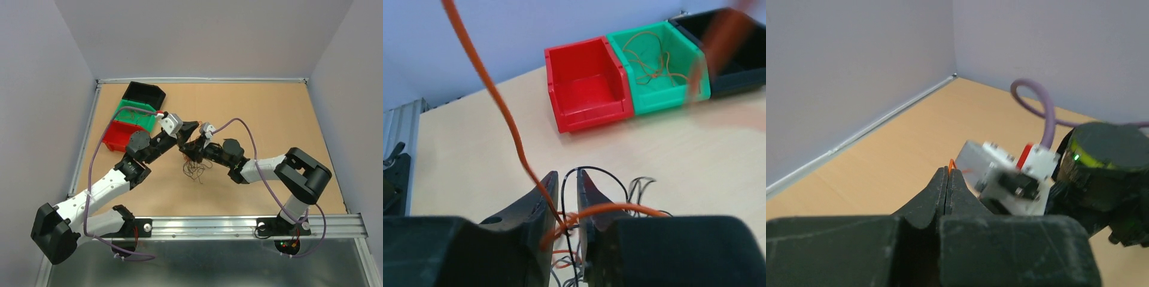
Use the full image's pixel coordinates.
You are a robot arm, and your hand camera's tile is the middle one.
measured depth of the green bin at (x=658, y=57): 18.7 in
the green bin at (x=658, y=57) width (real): 4.8 in
